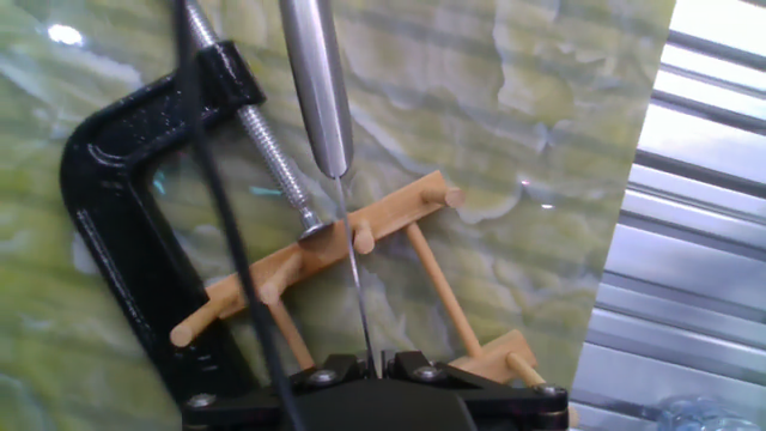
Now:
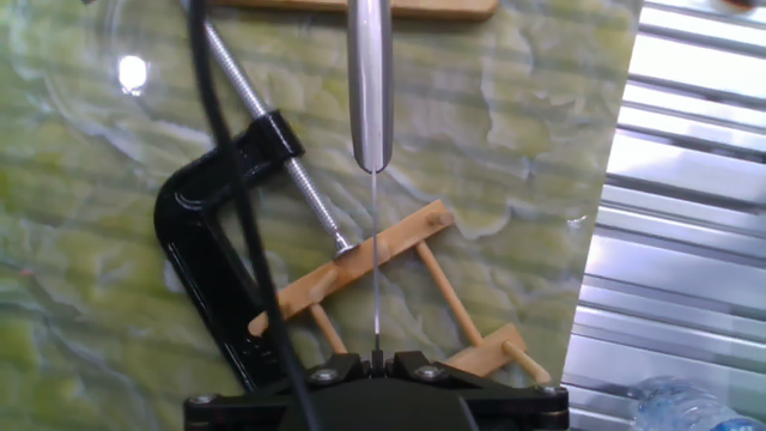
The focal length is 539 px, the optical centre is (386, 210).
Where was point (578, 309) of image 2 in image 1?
[594, 312]
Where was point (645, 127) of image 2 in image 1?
[681, 96]
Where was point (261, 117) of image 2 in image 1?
[208, 49]
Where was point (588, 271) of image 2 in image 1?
[606, 266]
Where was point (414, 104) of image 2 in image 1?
[409, 49]
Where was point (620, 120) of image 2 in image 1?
[655, 86]
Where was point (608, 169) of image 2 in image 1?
[638, 145]
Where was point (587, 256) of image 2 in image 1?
[608, 249]
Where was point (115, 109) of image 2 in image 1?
[10, 28]
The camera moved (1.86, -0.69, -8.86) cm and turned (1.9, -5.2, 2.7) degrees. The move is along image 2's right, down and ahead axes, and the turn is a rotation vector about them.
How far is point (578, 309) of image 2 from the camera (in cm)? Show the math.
Same point in image 1: (594, 312)
Lens distortion: small
Corrected for the turn = (594, 312) rotated by (-1.9, 5.2, -2.7) degrees = (659, 324)
Parallax in x = 659 - 578 = 81 px
Pixels from centre = 659 - 386 = 273 px
Depth = (focal length * move right - pixels from centre * move ahead) / parallax = (539 * 1.86 - 273 * (-8.86)) / 81 = (1002.54 - (-2418.78)) / 81 = 3421.32 / 81 = 42.2 cm
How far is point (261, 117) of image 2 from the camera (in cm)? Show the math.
Same point in image 1: (208, 49)
Lens distortion: small
Corrected for the turn = (208, 49) rotated by (-1.9, 5.2, -2.7) degrees = (255, 79)
Parallax in y = 79 - 117 = -38 px
Pixels from centre = 79 - 210 = -131 px
Depth = (focal length * move down - pixels from centre * move ahead) / parallax = (539 * (-0.69) - (-131) * (-8.86)) / (-38) = (-371.91 - 1160.66) / (-38) = -1532.57 / (-38) = 40.3 cm
